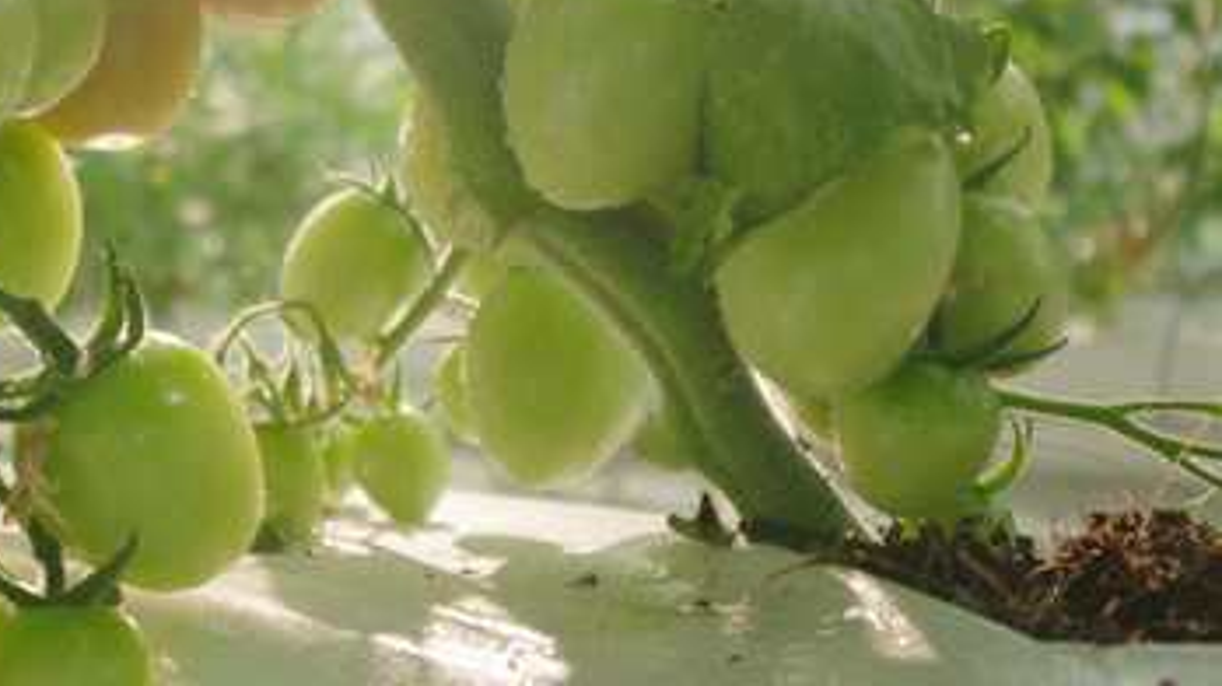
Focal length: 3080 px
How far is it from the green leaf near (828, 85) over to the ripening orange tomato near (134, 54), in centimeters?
13.1

